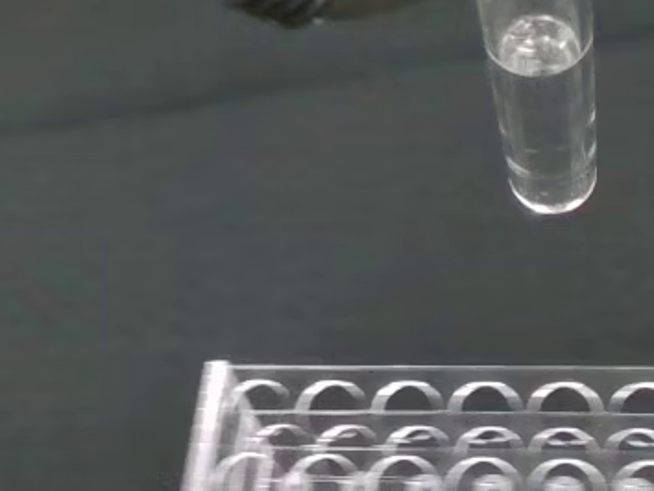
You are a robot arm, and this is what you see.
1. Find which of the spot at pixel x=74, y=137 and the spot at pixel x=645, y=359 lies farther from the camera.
The spot at pixel x=74, y=137
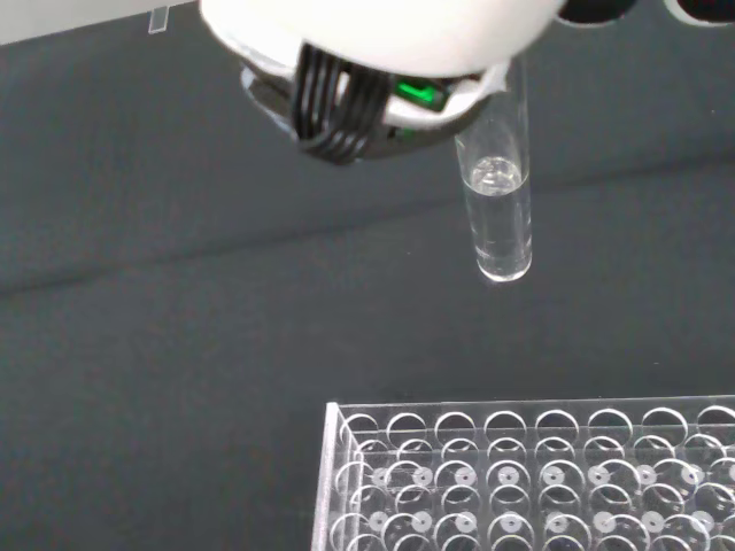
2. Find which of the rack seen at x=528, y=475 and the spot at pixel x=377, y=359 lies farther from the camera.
The spot at pixel x=377, y=359
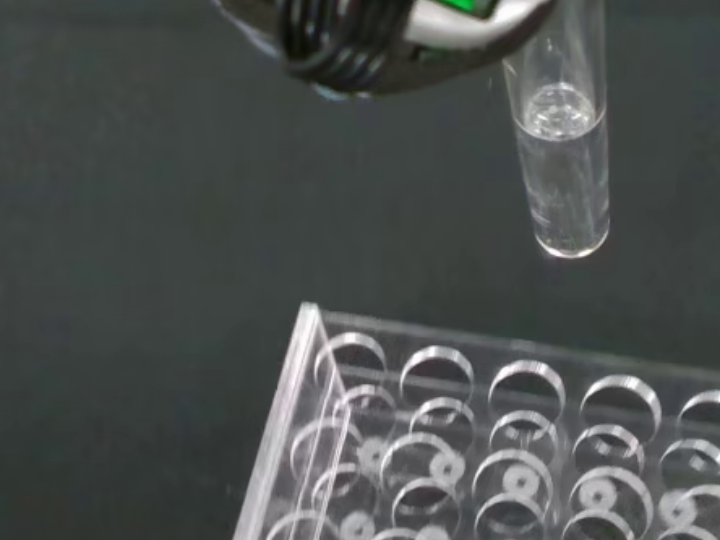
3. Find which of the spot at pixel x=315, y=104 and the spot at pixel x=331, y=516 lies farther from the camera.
The spot at pixel x=315, y=104
